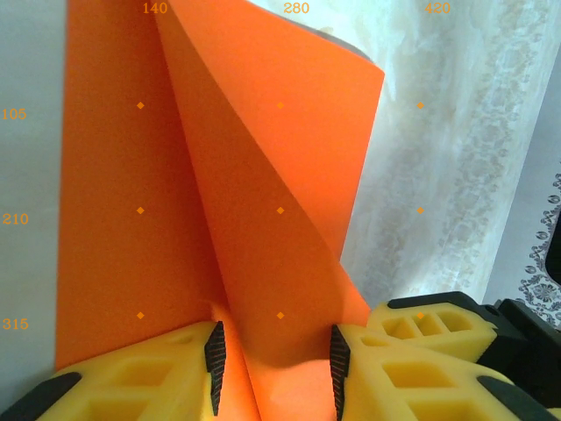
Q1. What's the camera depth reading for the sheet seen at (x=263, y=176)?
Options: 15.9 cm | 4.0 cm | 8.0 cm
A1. 8.0 cm

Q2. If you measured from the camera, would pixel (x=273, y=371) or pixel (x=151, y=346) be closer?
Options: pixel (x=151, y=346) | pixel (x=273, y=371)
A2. pixel (x=151, y=346)

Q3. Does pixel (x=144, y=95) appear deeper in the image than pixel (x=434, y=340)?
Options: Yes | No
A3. No

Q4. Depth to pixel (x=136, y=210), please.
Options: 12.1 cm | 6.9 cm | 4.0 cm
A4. 6.9 cm

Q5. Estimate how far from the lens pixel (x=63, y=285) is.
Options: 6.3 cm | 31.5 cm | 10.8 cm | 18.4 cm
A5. 6.3 cm

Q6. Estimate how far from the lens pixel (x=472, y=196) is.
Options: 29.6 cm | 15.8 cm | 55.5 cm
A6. 29.6 cm

